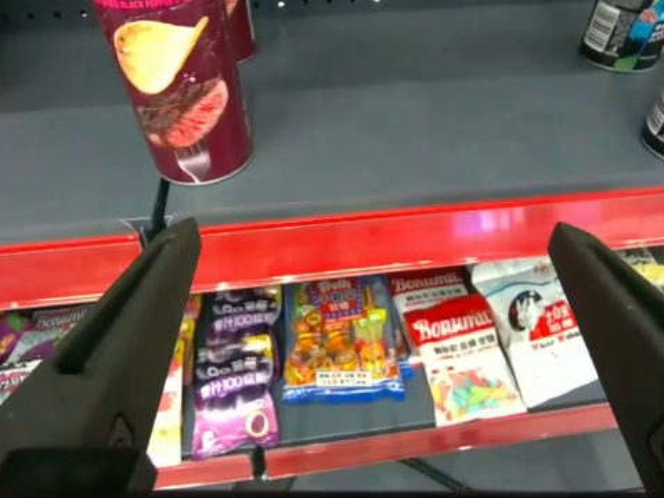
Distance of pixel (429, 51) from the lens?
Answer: about 16.2 inches
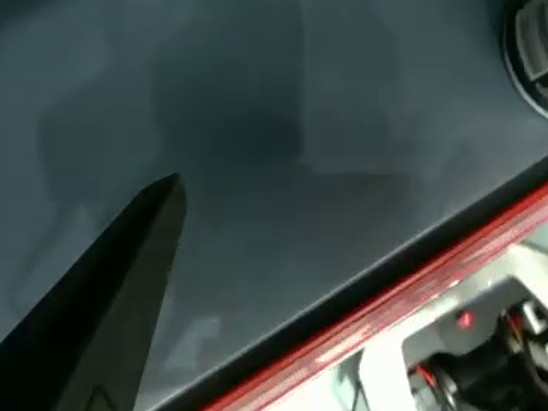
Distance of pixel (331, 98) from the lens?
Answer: about 7.0 inches
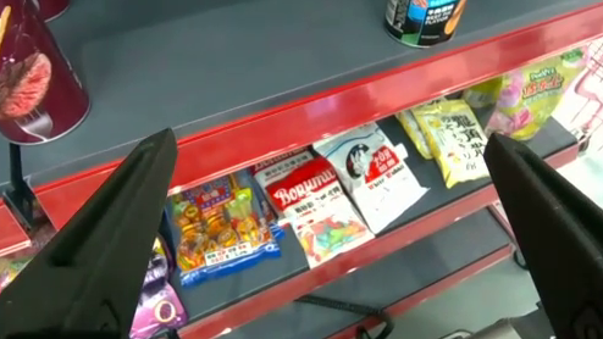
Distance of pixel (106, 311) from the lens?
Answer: about 3.2 inches
